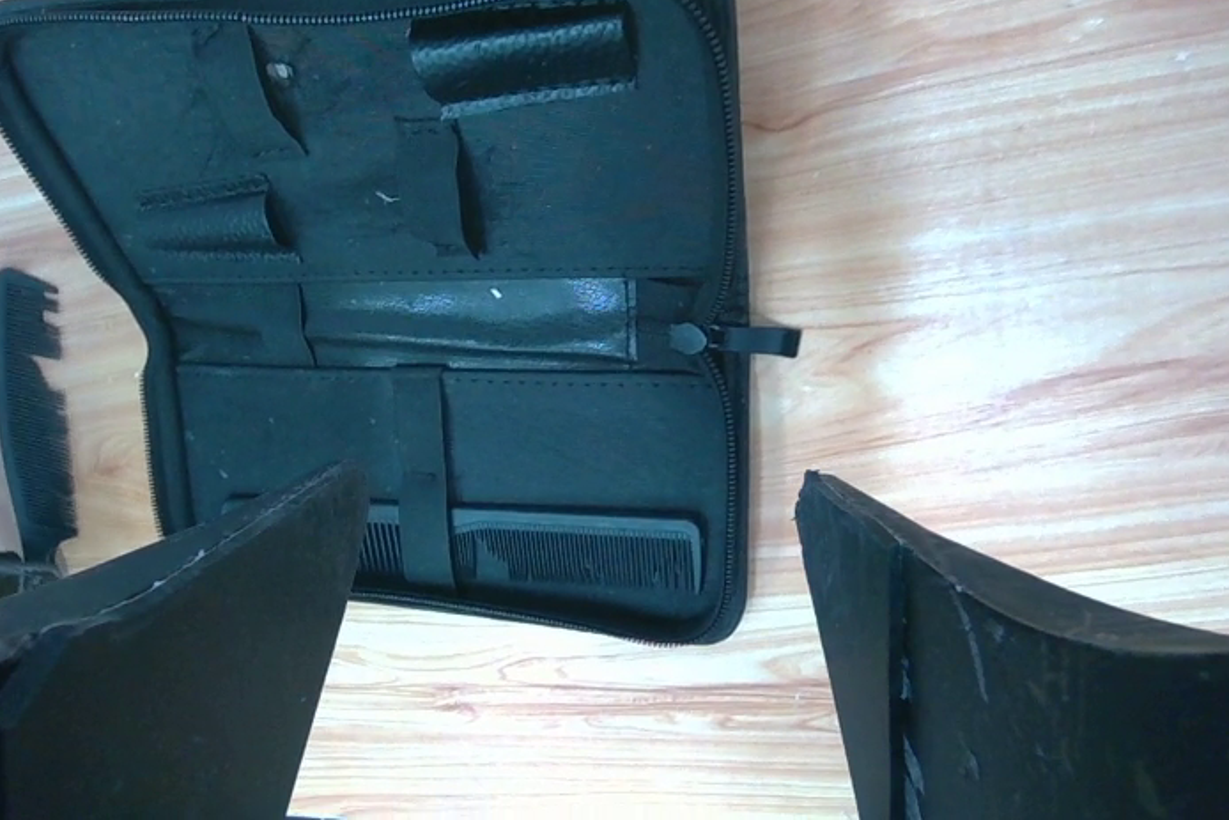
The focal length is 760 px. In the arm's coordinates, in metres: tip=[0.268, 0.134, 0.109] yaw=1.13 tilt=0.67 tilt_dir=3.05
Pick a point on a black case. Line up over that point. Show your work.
Black case: pixel (383, 172)
Going straight down, the gripper lands at: (667, 380)
Offset right in the image ≈ -0.079 m
Offset up in the image ≈ 0.062 m
Image right, in the arm's axes = (cos(yaw), sin(yaw)) = (cos(1.13), sin(1.13)) = (0.427, 0.904)
Image up, in the arm's axes = (-sin(yaw), cos(yaw)) = (-0.904, 0.427)
Move = offset right × image right + offset up × image up = -0.079 × (0.427, 0.904) + 0.062 × (-0.904, 0.427) = (-0.090, -0.045) m
Target = tip + move = (0.268, 0.134) + (-0.090, -0.045) = (0.178, 0.089) m
Length of the move = √((-0.090)² + (-0.045)²) = 0.101 m
Already lined up (within 0.02 m)? 0.101 ≥ 0.02, so no
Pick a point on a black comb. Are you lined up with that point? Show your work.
Black comb: pixel (23, 298)
Going straight down, the gripper lands at: (667, 380)
Offset right in the image ≈ -0.264 m
Offset up in the image ≈ 0.018 m
Image right, in the arm's axes = (cos(yaw), sin(yaw)) = (cos(1.13), sin(1.13)) = (0.427, 0.904)
Image up, in the arm's axes = (-sin(yaw), cos(yaw)) = (-0.904, 0.427)
Move = offset right × image right + offset up × image up = -0.264 × (0.427, 0.904) + 0.018 × (-0.904, 0.427) = (-0.129, -0.231) m
Target = tip + move = (0.268, 0.134) + (-0.129, -0.231) = (0.139, -0.097) m
Length of the move = √((-0.129)² + (-0.231)²) = 0.265 m
Lined up (within 0.02 m)? 0.265 ≥ 0.02, so no
